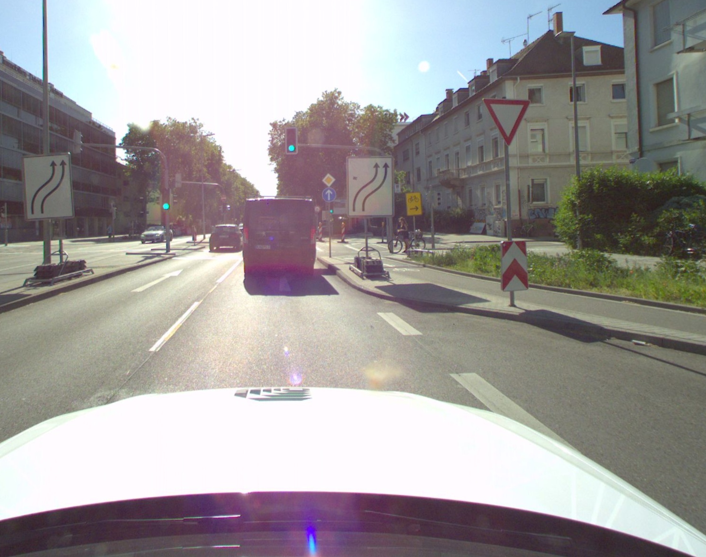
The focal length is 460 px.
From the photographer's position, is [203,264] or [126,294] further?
[203,264]

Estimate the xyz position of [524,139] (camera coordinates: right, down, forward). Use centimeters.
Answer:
(1207, -1008, 3538)

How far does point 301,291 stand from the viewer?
386 inches

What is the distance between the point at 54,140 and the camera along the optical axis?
47549 millimetres

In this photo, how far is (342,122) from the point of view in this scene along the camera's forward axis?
62.7 meters

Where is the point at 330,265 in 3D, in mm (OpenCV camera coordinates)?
(-824, -431, 14977)

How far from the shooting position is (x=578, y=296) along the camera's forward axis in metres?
9.53

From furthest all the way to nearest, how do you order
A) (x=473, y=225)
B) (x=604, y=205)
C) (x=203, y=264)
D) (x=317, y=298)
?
(x=473, y=225) → (x=604, y=205) → (x=203, y=264) → (x=317, y=298)

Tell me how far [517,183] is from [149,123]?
57421mm

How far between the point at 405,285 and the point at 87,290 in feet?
24.3

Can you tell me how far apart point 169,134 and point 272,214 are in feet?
200

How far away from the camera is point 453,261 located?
15.5 meters

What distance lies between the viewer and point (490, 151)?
38.5 meters

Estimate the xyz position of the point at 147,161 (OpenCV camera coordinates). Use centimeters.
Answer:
(-3113, -1706, 6339)

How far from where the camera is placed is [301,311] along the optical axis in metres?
7.68

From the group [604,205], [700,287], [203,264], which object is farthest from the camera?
[604,205]

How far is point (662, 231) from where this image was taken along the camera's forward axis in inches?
654

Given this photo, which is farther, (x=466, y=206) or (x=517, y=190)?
(x=466, y=206)

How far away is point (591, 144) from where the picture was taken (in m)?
35.9

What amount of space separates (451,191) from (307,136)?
2396cm

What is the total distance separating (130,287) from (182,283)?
4.14 feet

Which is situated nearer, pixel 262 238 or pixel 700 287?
pixel 700 287

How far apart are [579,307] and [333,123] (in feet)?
189
